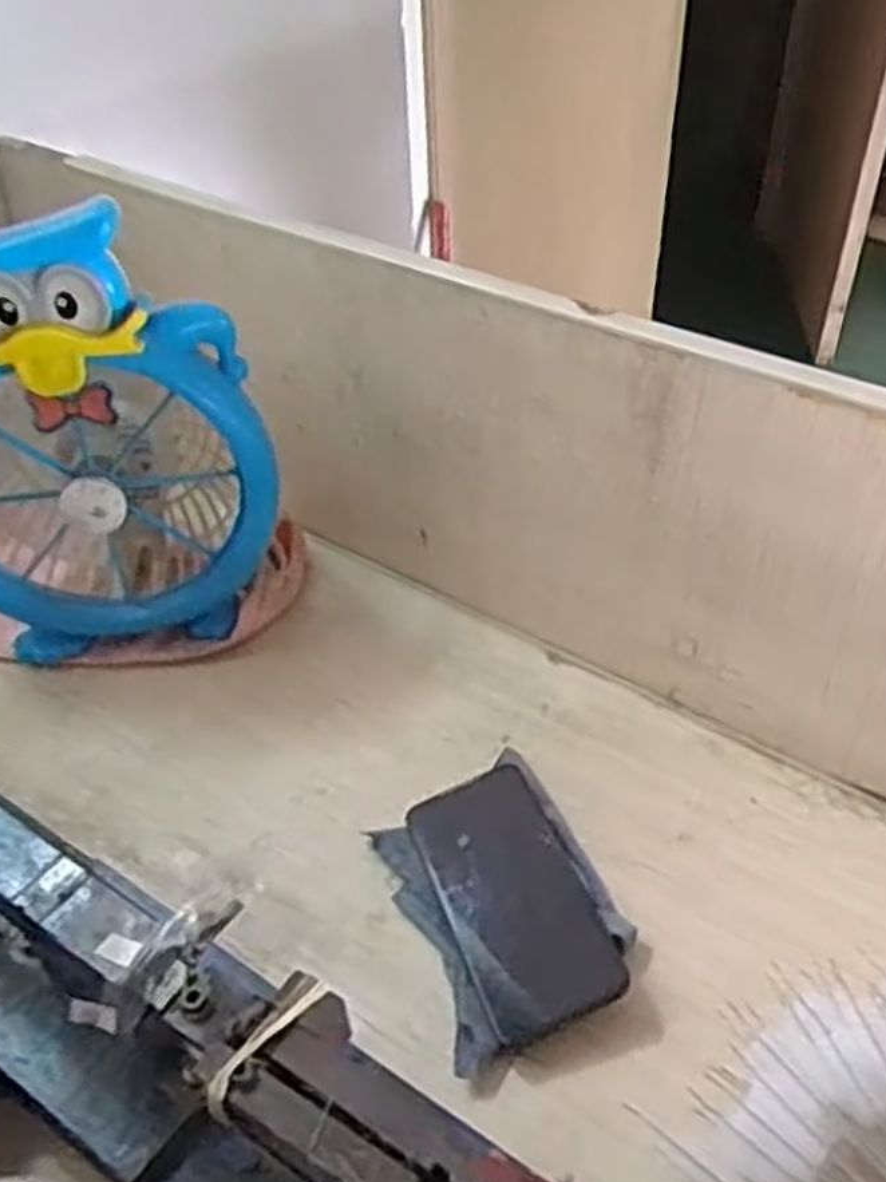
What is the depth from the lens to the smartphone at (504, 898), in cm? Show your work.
Edges: (473, 777), (580, 1018)
Real span across the view ≈ 15.2 cm
Span in pixels = sqrt((580 - 473)^2 + (1018 - 777)^2) = 264 px
Focal length ≈ 1040 px
Distance = focal length * real span / span in pixels = 1040 * 15.2 / 264 = 59.9 cm
